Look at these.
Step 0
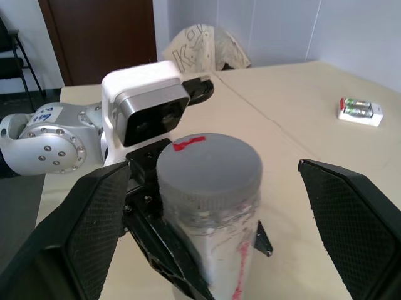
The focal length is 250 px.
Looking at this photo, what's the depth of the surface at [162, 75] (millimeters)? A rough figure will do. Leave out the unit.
139
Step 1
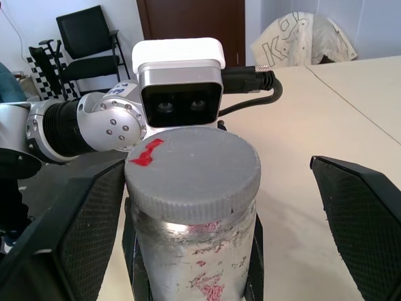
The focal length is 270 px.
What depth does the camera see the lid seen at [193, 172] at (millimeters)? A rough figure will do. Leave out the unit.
83
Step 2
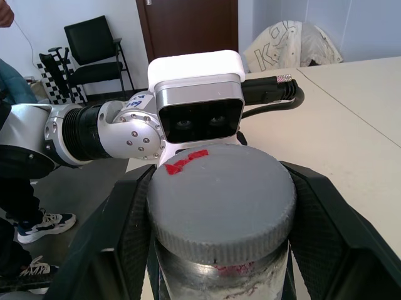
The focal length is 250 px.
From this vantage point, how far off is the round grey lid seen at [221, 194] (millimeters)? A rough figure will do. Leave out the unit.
76
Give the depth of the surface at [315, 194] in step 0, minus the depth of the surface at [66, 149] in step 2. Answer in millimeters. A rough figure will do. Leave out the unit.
-146
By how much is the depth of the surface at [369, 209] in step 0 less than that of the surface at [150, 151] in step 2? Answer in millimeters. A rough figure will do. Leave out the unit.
171
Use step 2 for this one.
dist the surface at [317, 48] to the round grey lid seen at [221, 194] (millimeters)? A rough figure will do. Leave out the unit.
1316
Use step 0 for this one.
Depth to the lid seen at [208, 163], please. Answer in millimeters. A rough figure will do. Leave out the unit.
111
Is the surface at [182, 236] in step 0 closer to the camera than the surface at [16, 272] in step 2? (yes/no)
yes
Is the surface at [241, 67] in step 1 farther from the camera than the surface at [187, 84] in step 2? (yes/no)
yes
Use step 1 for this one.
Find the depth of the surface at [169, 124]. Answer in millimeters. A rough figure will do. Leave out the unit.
152
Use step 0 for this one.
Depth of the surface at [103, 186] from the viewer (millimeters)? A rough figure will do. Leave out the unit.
75
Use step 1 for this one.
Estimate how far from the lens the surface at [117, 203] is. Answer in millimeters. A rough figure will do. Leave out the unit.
84
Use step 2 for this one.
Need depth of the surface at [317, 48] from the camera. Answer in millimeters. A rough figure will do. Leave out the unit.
1161
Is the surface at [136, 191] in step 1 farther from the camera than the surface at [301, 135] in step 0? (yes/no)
no
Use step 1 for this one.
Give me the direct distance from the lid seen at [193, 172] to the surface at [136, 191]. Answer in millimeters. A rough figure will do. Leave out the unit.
18
